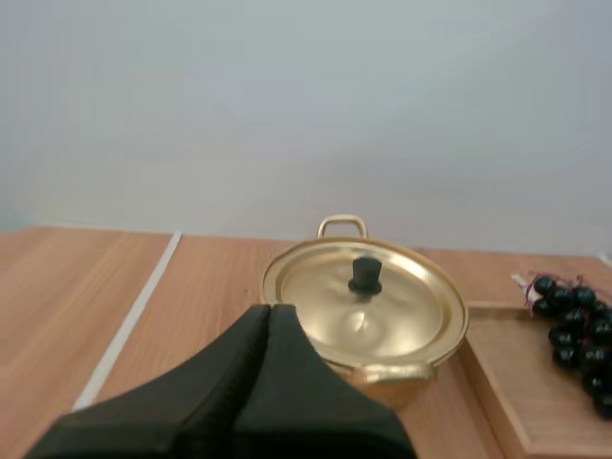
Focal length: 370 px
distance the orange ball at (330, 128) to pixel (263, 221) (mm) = orange ball not found
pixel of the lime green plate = lime green plate not found
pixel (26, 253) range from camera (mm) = 440
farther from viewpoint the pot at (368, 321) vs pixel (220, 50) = pixel (220, 50)
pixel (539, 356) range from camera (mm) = 346
